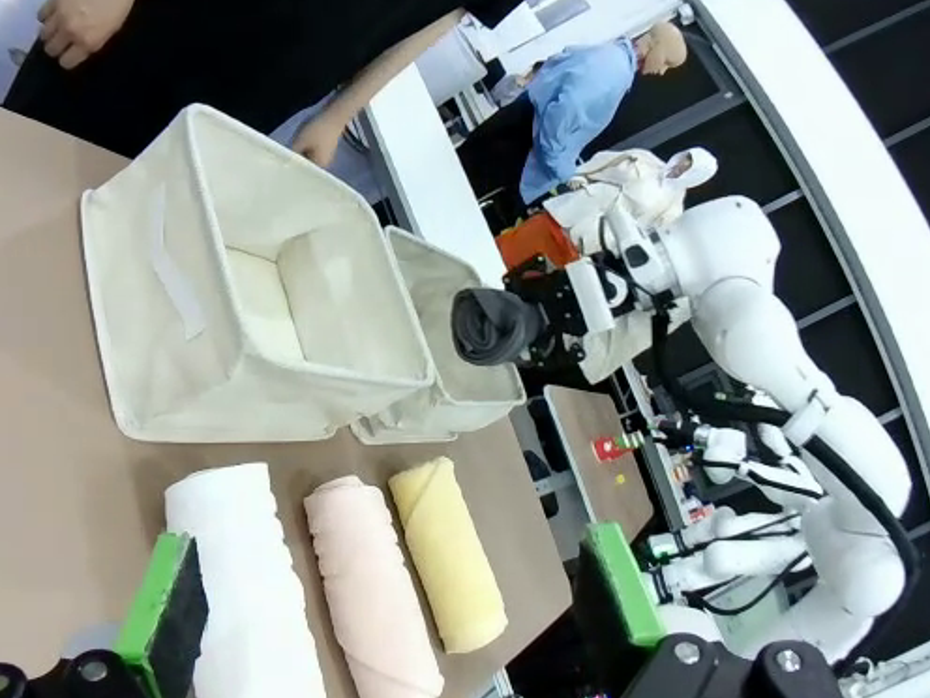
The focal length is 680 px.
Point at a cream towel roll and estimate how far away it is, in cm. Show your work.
Location: (439, 530)
Edge pixels: (417, 468), (482, 646)
Apparent size = √((482 - 417)² + (646 - 468)²) = 189 px
Physical size ≈ 20.7 cm
Distance from the camera = focal length · physical size / apparent size = 680 · 20.7 / 189 = 74.5 cm
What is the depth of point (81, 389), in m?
0.45
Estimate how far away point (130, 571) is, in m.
0.42
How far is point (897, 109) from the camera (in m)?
2.88
